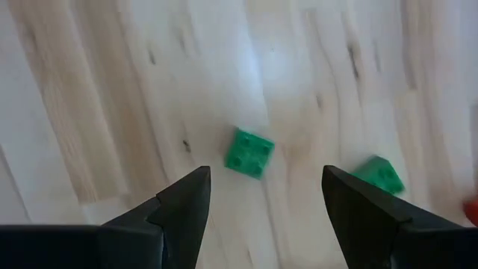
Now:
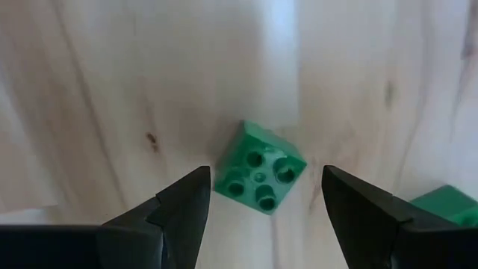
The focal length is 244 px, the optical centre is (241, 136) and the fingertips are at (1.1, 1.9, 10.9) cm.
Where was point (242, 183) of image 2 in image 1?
[240, 158]
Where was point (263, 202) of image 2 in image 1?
[254, 169]
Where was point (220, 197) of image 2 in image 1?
[227, 170]
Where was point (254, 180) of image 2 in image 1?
[245, 155]
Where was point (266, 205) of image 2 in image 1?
[256, 171]
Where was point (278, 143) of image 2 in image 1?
[258, 136]
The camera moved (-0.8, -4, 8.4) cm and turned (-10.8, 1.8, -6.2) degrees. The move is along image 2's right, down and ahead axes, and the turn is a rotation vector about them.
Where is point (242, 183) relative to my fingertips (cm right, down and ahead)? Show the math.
Match in image 1: (240, 158)
Lens distortion: small
With the camera's turn undone = (240, 158) rotated by (10.8, -1.8, 6.2) degrees = (232, 111)
Parallax in y = 111 - 183 = -72 px
Pixels from centre = 111 - 136 = -25 px
Depth = (focal length * move down - pixels from centre * move ahead) / parallax = (244 * (-4) - (-25) * 8.4) / (-72) = (-976 - (-210)) / (-72) = -766 / (-72) = 10.6 cm
Right of the camera = (x - centre x) * depth / focal length = (242 - 241) * 10.6 / 244 = 0.0 cm
Down from the camera = (y - centre y) * depth / focal length = (183 - 136) * 10.6 / 244 = 2.0 cm
Offset = (right, down, depth) - fingertips = (0.0, 2.0, 10.6) - (1.1, 1.9, 10.9) = (-1.1, 0.1, -0.3) cm
Between the fingers? yes
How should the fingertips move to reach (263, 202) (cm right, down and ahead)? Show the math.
Match in image 1: (254, 169)
Lens distortion: small
With the camera's turn undone = (254, 169) rotated by (10.8, -1.8, 6.2) degrees = (245, 124)
Parallax in y = 124 - 202 = -78 px
Pixels from centre = 124 - 136 = -12 px
Depth = (focal length * move down - pixels from centre * move ahead) / parallax = (244 * (-4) - (-12) * 8.4) / (-78) = (-976 - (-100.8)) / (-78) = -875.2 / (-78) = 11.2 cm
Right of the camera = (x - centre x) * depth / focal length = (263 - 241) * 11.2 / 244 = 1.0 cm
Down from the camera = (y - centre y) * depth / focal length = (202 - 136) * 11.2 / 244 = 3.0 cm
Offset = (right, down, depth) - fingertips = (1.0, 3.0, 11.2) - (1.1, 1.9, 10.9) = (-0.1, 1.1, 0.3) cm
Between the fingers? maybe
